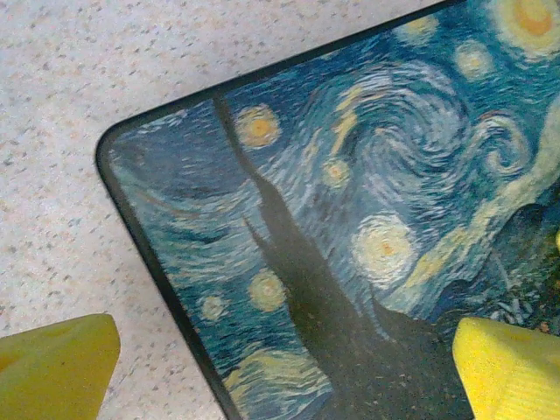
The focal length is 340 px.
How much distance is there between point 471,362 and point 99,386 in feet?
0.311

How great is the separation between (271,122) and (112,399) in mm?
177

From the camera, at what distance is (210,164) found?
0.127 m

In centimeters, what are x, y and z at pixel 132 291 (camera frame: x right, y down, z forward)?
(-8.5, 4.8, 19.6)

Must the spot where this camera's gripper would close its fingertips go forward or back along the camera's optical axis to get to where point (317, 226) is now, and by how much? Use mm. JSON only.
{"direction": "forward", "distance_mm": 44}

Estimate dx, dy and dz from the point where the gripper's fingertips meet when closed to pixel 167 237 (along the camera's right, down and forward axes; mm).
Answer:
(-41, -24, 29)

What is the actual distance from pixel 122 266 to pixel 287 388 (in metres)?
0.120

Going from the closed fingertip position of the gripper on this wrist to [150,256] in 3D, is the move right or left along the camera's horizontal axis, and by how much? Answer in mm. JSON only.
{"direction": "left", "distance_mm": 47}

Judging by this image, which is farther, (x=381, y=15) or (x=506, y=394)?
(x=381, y=15)

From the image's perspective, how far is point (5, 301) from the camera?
7.06 inches

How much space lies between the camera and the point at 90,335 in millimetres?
82

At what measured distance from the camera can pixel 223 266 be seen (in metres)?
0.126

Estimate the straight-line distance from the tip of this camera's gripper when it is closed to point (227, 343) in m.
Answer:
0.041

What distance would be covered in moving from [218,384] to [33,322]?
125mm

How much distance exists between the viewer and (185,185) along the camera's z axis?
12.4cm

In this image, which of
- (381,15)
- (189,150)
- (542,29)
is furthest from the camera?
(381,15)

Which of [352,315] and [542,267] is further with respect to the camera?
[542,267]

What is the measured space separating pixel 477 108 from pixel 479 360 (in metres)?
0.126

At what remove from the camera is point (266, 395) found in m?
0.127

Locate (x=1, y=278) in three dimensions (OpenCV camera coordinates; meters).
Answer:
(-0.148, 0.037, 0.179)

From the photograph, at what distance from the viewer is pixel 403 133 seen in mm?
150

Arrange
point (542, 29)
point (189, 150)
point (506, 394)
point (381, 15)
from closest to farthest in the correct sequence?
point (506, 394)
point (189, 150)
point (542, 29)
point (381, 15)

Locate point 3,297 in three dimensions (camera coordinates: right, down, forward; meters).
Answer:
(-0.147, 0.046, 0.179)

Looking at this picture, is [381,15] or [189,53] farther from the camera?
[381,15]

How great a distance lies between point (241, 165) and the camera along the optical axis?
13.0cm

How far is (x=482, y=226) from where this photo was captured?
0.522 ft

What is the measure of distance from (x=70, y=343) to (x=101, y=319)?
0.039 feet
